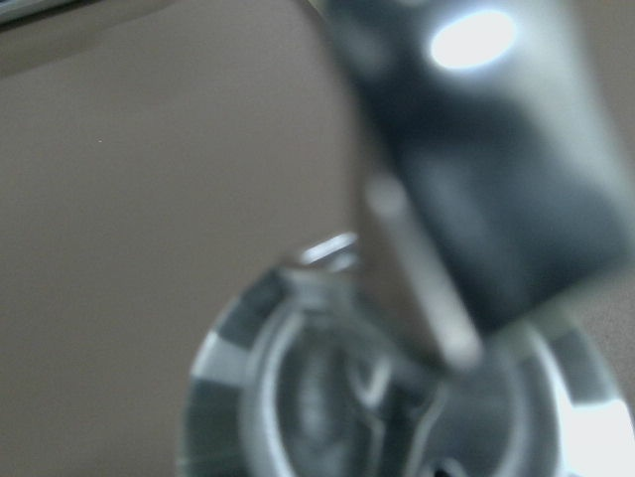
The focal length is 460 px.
Give the depth of the surface at (x=109, y=238) relative to the camera.
a. 25.6 centimeters
b. 52.7 centimeters
Answer: a
Report the depth value at the surface at (x=351, y=115).
a. 29.8 centimeters
b. 19.9 centimeters
Answer: a
In this picture, how far from the camera is the surface at (x=245, y=35)?
a. 8.7 centimeters
b. 16.8 centimeters
c. 4.5 centimeters
d. 32.7 centimeters
Answer: d
